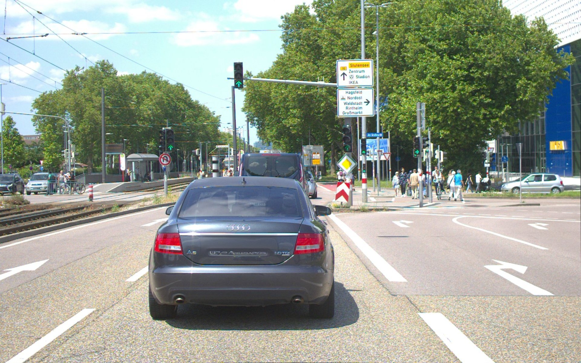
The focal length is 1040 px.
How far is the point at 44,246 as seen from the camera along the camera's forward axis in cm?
2014

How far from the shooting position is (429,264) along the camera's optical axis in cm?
1654

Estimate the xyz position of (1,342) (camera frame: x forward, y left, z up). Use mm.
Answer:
(9103, 2520, -1438)

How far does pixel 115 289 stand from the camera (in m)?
13.0

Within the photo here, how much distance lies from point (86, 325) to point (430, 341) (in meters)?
3.30

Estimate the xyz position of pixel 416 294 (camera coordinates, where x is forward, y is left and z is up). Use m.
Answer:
(12.56, -1.55, -1.40)

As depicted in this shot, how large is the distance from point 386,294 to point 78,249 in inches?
335

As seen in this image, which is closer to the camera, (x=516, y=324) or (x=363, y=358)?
(x=363, y=358)

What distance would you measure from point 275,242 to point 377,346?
1.29 meters

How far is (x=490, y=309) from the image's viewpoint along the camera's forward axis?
449 inches

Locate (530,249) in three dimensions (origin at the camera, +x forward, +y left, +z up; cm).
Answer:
(1974, -460, -135)

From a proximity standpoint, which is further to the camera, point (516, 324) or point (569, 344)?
point (516, 324)

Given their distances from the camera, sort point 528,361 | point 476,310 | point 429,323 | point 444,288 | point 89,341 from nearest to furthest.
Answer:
point 528,361
point 89,341
point 429,323
point 476,310
point 444,288

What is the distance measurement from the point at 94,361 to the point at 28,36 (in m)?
23.2

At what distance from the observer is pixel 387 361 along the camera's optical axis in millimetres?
8191

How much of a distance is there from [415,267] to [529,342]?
6894mm

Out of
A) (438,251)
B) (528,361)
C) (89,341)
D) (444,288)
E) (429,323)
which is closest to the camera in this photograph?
(528,361)

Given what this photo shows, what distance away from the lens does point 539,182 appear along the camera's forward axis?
63118mm

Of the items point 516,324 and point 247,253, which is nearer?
point 247,253

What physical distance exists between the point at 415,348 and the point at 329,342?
0.84 meters

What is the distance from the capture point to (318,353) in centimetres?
857

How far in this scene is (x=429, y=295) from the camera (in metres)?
12.5

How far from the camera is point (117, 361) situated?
822cm
